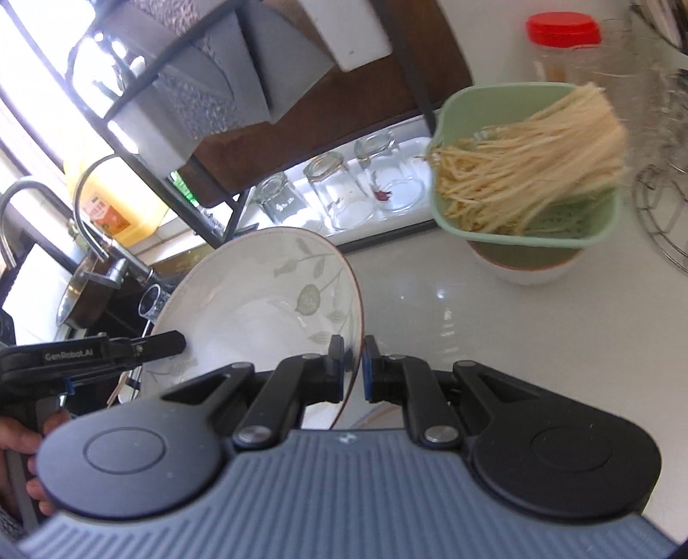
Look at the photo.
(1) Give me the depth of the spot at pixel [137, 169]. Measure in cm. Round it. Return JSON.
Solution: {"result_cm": 28}
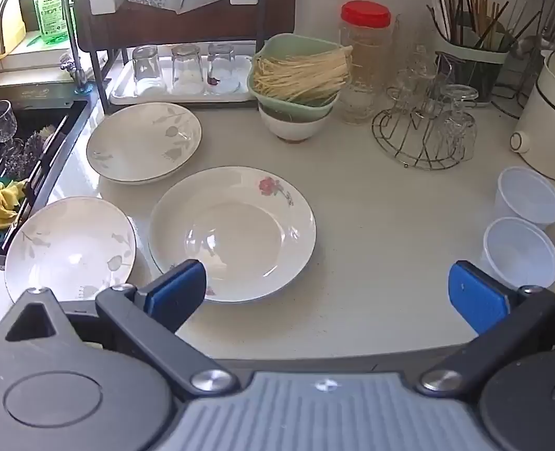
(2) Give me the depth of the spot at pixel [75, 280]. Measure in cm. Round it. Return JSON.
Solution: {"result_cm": 44}
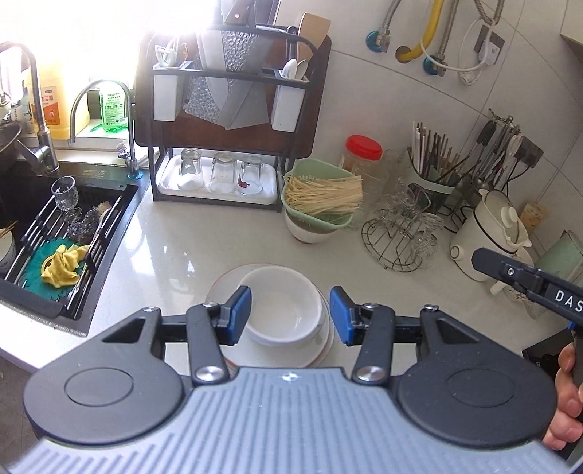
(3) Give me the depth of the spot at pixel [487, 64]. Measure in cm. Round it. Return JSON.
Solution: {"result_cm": 47}
